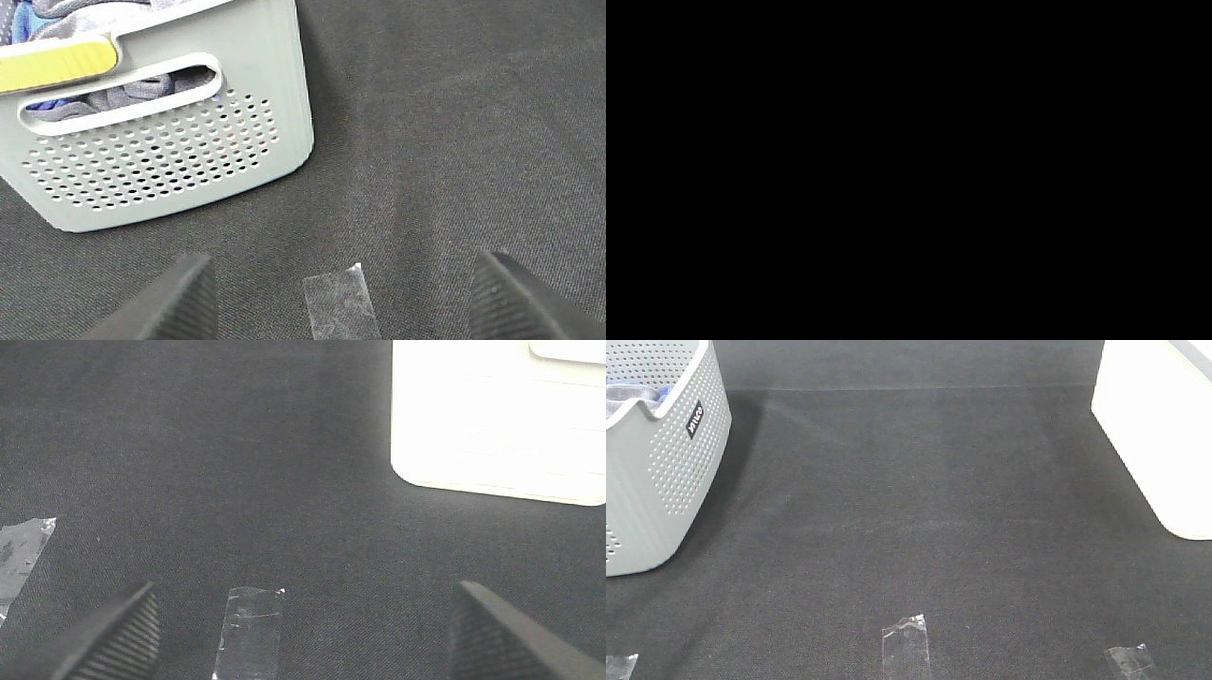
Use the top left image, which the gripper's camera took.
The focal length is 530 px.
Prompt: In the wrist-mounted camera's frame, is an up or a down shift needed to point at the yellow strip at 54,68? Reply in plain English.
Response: In this camera frame, the fingers aim at the yellow strip at 54,68 once they move up.

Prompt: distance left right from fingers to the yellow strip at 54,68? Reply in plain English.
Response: The lateral offset of the yellow strip at 54,68 from the gripper fingertips is 16 cm to the left.

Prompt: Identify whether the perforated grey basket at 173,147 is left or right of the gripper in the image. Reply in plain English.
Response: In the photo, the perforated grey basket at 173,147 is found to the left of the gripper.

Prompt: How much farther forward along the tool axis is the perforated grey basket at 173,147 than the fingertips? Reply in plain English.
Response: Counting only the direction the gripper points, the perforated grey basket at 173,147 is ahead of the jaw tips by 25 cm.

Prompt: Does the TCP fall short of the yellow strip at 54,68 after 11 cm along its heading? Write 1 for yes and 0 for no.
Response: 1

